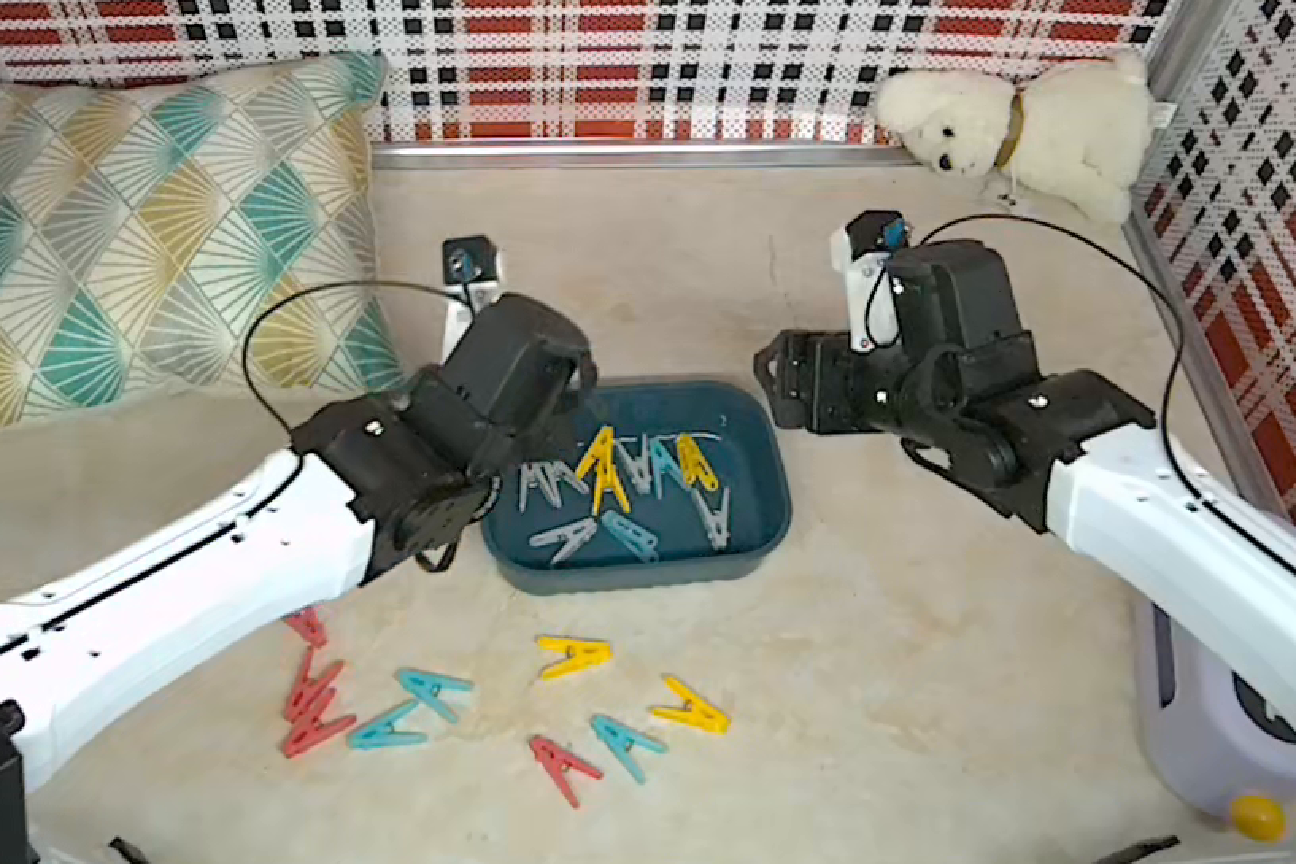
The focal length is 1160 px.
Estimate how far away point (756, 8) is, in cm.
117.0
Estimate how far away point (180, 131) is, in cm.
102.1
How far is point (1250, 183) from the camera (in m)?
1.08
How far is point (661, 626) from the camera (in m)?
0.92
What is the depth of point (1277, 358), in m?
1.04
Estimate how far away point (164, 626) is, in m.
0.48
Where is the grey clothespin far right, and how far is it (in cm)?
(720, 521), 95.3 cm
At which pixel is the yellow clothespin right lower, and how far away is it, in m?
(690, 705), 0.868 m
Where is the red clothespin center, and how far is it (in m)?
(559, 766), 0.844 m
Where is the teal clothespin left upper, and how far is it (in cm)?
(432, 688), 87.6 cm
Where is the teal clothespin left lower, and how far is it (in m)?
(372, 734), 0.848 m
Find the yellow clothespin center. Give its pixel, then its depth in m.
(577, 655), 0.887 m
